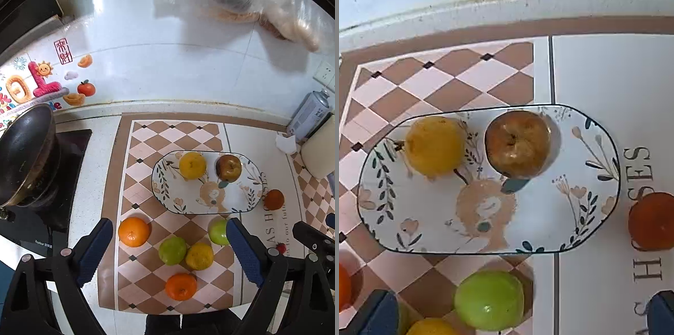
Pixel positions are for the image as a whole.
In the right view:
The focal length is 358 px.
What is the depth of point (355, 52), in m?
0.49
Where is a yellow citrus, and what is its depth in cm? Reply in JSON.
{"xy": [435, 145], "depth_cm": 33.7}
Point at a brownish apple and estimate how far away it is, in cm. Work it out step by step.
Pixel: (517, 143)
Opposite edges: (517, 180), (521, 109)
Span in pixels = sqrt((521 - 517)^2 + (180 - 109)^2) = 71 px
True span ≈ 6.8 cm
Distance = focal length * true span / span in pixels = 358 * 6.8 / 71 = 34.3 cm
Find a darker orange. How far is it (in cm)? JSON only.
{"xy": [657, 221], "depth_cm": 29.2}
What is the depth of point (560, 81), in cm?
41.7
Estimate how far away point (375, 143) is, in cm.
42.6
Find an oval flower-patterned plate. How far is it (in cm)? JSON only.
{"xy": [553, 206], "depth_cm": 35.4}
